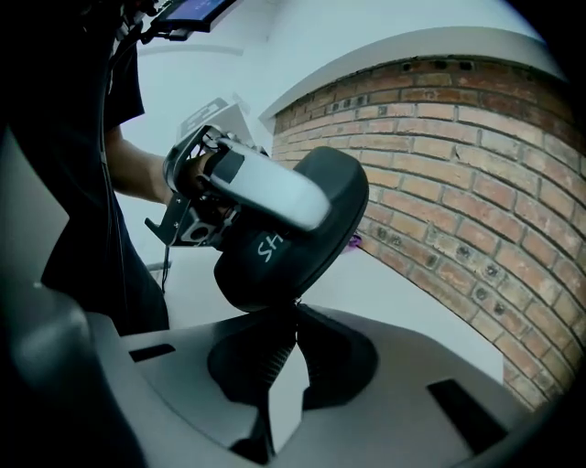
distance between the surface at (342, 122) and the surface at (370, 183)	30.2 centimeters
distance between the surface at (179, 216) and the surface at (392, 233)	50.9 centimeters
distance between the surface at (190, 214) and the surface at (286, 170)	10.6 centimeters
